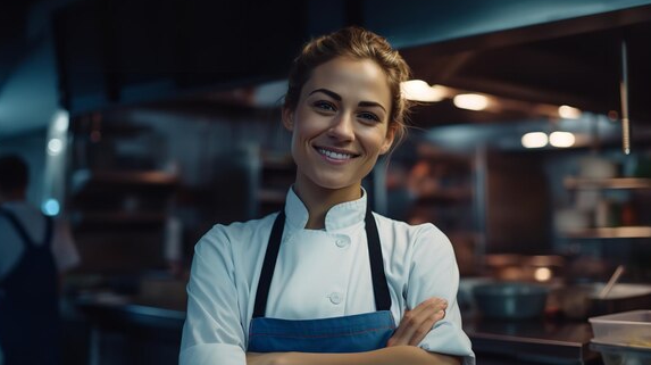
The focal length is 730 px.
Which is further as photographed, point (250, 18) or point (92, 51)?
point (92, 51)

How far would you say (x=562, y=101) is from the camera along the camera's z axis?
3535 mm

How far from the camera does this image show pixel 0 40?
5282 millimetres

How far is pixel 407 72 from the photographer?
1.77 metres

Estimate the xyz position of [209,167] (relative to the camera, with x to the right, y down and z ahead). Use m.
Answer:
(-1.20, -0.15, 7.55)

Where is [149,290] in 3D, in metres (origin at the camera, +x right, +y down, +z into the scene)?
(-0.86, 0.53, 3.58)

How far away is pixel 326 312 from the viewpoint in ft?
5.17

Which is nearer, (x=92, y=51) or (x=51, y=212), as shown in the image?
(x=92, y=51)

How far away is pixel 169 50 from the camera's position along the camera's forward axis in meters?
3.68

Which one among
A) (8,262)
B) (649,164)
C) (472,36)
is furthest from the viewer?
(649,164)

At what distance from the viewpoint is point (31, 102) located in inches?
201

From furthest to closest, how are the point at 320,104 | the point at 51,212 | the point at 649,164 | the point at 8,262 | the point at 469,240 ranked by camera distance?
the point at 469,240, the point at 649,164, the point at 51,212, the point at 8,262, the point at 320,104

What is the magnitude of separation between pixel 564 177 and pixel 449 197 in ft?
4.16

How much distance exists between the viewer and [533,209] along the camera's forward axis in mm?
8277

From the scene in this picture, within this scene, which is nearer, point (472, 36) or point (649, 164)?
point (472, 36)

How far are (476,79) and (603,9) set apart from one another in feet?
3.70

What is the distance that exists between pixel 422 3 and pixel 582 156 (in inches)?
227

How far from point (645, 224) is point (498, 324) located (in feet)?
16.4

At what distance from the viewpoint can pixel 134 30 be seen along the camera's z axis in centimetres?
393

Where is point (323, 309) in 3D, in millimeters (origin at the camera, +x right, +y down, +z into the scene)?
(-5, 276, 1577)

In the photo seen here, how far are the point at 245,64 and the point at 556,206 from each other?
228 inches

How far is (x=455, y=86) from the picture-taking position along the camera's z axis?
3.16 meters

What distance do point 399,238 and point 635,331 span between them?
0.68 m
